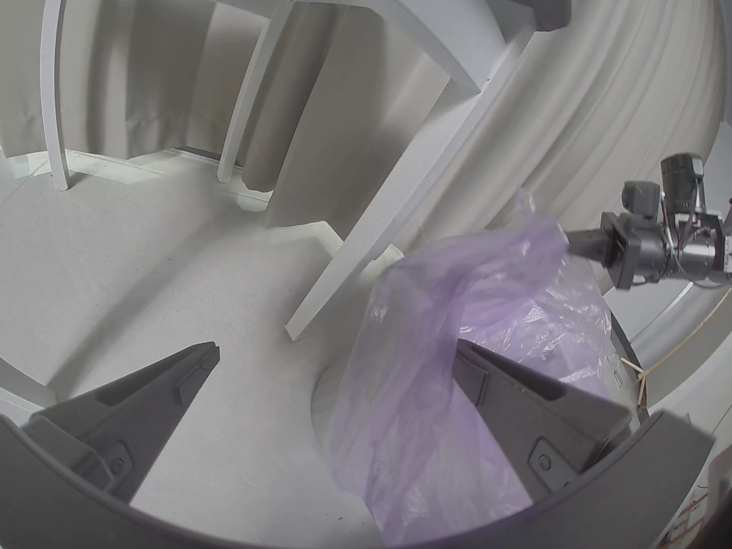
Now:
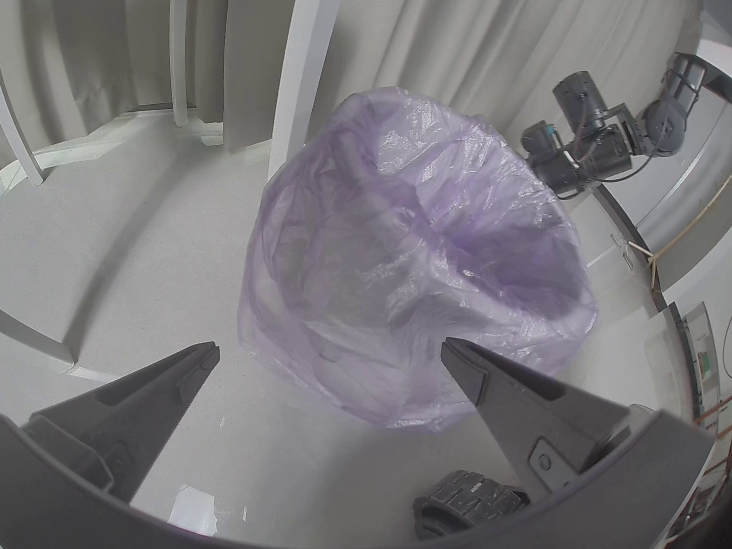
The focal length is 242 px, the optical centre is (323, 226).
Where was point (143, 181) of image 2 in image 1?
[171, 232]
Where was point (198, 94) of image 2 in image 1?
[249, 158]
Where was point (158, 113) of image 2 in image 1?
[203, 160]
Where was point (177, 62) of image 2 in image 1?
[239, 121]
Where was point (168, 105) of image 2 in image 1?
[215, 156]
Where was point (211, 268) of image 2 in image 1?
[225, 355]
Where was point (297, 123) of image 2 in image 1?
[365, 258]
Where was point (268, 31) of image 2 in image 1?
[340, 128]
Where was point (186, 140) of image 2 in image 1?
[224, 200]
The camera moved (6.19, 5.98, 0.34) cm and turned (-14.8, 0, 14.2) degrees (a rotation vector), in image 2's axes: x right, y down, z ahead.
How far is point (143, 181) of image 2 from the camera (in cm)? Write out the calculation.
Same point in image 1: (171, 232)
Lens distortion: too large to triangulate
Estimated depth: about 36.6 cm
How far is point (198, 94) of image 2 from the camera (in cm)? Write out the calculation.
Same point in image 1: (249, 158)
Lens distortion: too large to triangulate
Estimated depth: about 41.6 cm
